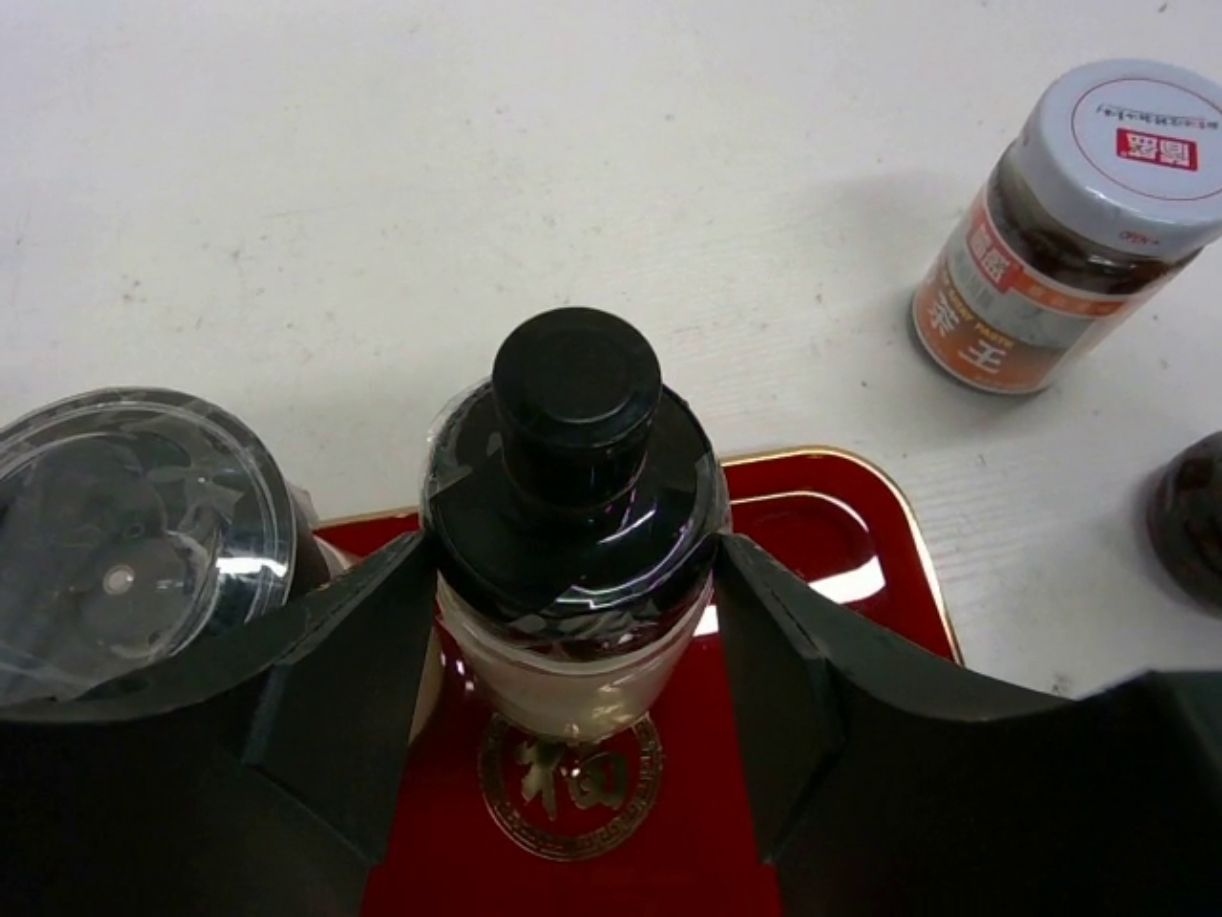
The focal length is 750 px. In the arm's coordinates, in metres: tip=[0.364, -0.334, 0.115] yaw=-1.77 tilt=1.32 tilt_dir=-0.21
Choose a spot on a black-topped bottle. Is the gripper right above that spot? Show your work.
Black-topped bottle: pixel (575, 409)
Going straight down, the gripper lands at: (573, 551)
Offset right in the picture: about 0.000 m
Offset up in the picture: about 0.000 m
Picture right, in the arm's axes = (cos(yaw), sin(yaw)) = (cos(-1.77), sin(-1.77)) = (-0.198, -0.980)
Picture up, in the arm's axes = (-sin(yaw), cos(yaw)) = (0.980, -0.198)
Move = offset right * picture right + offset up * picture up = 0.000 * (-0.198, -0.980) + 0.000 * (0.980, -0.198) = (0.000, 0.000) m
Goal = tip + move = (0.364, -0.334) + (0.000, 0.000) = (0.364, -0.334) m
Distance to move = sqrt(0.000^2 + 0.000^2) = 0.000 m
Lined up (within 0.02 m)? 0.000 < 0.02, so yes
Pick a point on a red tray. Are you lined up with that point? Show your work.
Red tray: pixel (802, 505)
Going straight down, the gripper lands at: (573, 551)
Offset right in the picture: about 0.078 m
Offset up in the picture: about 0.048 m
Picture right, in the arm's axes = (cos(yaw), sin(yaw)) = (cos(-1.77), sin(-1.77)) = (-0.198, -0.980)
Picture up, in the arm's axes = (-sin(yaw), cos(yaw)) = (0.980, -0.198)
Move = offset right * picture right + offset up * picture up = 0.078 * (-0.198, -0.980) + 0.048 * (0.980, -0.198) = (0.032, -0.086) m
Goal = tip + move = (0.364, -0.334) + (0.032, -0.086) = (0.396, -0.420) m
Distance to move = sqrt(0.032^2 + (-0.086)^2) = 0.092 m
Lined up (within 0.02 m)? 0.092 >= 0.02, so no
